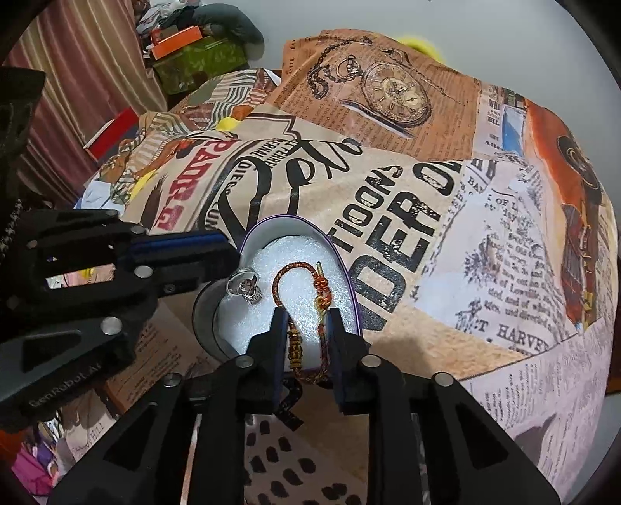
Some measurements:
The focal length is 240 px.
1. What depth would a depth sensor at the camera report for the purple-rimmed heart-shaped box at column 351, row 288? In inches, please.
approx. 5.0 inches
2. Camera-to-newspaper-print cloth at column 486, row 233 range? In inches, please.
approx. 6.1 inches
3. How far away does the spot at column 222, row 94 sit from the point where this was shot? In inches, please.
approx. 27.7 inches
